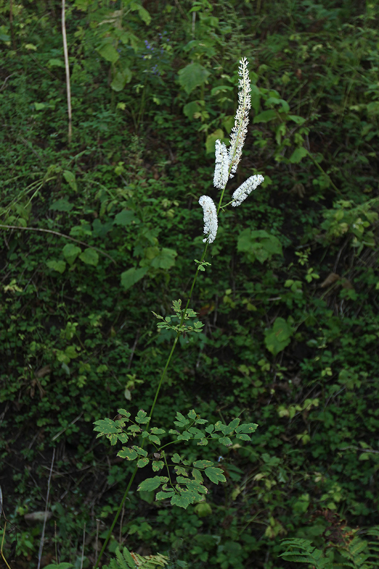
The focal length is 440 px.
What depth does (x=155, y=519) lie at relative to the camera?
2.87m

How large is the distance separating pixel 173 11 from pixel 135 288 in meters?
3.94

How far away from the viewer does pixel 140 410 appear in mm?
1648

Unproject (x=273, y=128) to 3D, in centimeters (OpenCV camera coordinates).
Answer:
(83, -153, 432)

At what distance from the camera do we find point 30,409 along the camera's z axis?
3.25 meters

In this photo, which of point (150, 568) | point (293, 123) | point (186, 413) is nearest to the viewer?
point (150, 568)

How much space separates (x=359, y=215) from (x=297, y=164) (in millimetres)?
831

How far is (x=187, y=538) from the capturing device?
2.75 m

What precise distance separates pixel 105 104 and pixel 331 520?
4227 millimetres

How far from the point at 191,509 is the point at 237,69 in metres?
4.03

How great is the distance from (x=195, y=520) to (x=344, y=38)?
5358 mm

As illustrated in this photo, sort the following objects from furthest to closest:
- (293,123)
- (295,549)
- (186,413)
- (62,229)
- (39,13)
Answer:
1. (39,13)
2. (293,123)
3. (62,229)
4. (186,413)
5. (295,549)

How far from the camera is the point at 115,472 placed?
3.04 metres

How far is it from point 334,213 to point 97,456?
9.24ft

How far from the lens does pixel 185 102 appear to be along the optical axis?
4.60 m

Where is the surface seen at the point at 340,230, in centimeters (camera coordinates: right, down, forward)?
(130, -47, 379)

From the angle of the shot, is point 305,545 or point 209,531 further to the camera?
point 209,531

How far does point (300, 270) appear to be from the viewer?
389cm

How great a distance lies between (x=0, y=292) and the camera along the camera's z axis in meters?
3.62

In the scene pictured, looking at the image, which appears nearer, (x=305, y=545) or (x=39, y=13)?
(x=305, y=545)

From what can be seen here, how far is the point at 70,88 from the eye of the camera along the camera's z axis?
15.0 feet

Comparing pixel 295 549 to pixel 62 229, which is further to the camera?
pixel 62 229

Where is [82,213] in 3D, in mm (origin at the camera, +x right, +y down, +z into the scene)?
(-936, -620, 3861)
